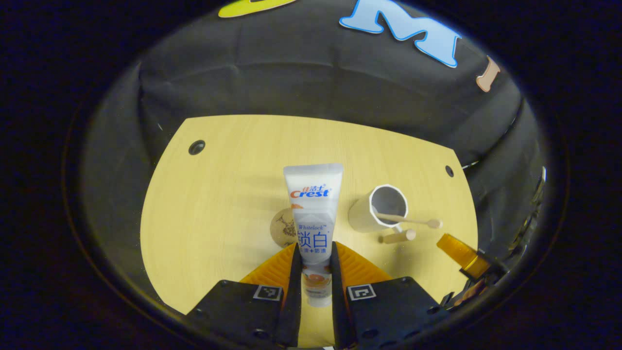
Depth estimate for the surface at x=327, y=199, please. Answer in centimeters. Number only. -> 9.6
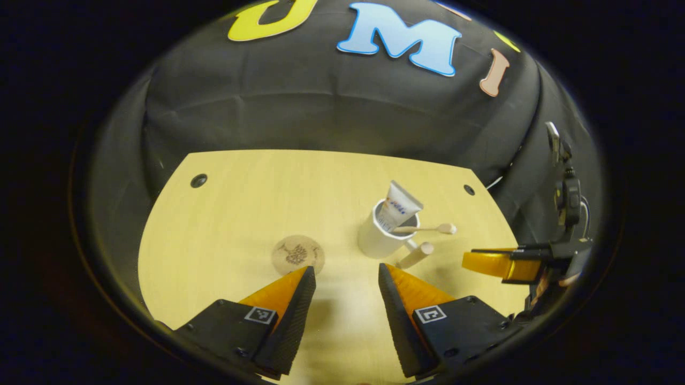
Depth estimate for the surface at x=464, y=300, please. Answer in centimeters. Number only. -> 6.2
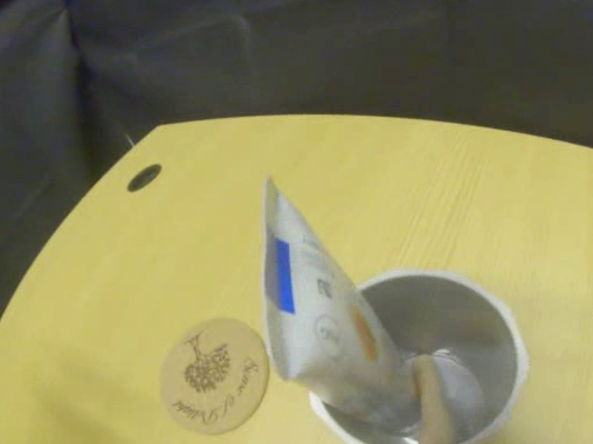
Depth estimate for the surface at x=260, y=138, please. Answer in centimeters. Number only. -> 52.6
